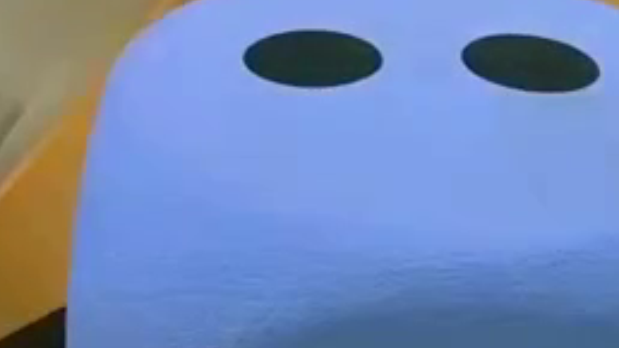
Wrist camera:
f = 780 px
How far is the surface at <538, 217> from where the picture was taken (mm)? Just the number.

73

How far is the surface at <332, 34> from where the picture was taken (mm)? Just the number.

105

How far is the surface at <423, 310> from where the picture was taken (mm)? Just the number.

70

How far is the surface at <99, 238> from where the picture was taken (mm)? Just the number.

81

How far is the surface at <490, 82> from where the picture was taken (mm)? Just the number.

94

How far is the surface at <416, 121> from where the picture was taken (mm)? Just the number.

87

